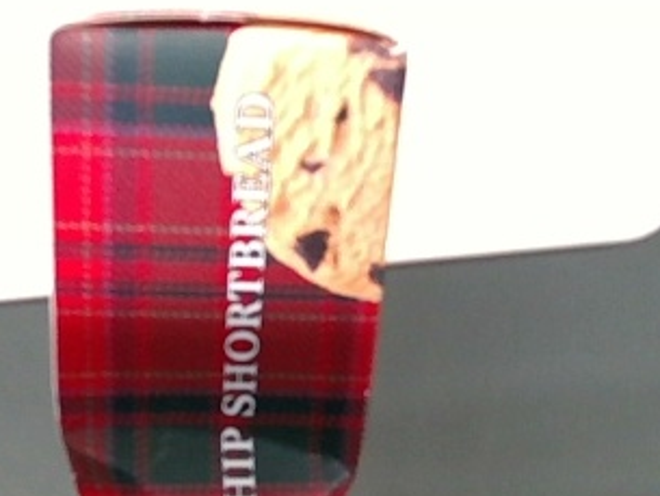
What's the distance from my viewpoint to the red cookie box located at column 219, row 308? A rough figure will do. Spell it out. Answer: ten centimetres
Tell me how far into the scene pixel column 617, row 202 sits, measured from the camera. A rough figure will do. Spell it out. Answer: forty-one centimetres
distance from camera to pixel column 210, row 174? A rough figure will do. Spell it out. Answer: ten centimetres
